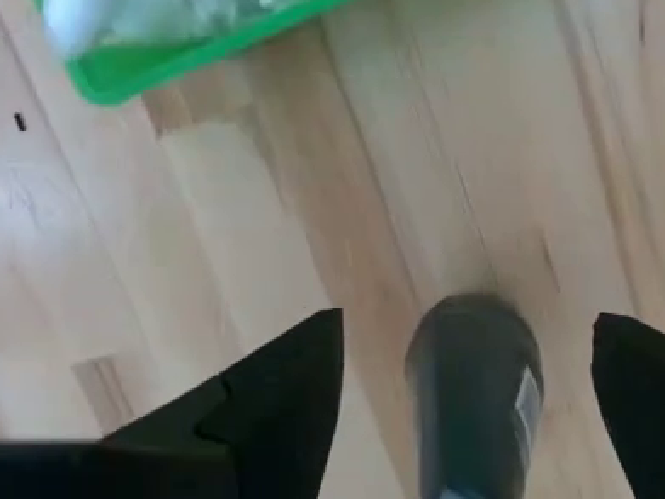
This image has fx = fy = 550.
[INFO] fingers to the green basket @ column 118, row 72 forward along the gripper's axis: 67mm
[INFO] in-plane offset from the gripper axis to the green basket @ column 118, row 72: left 96mm; up 45mm
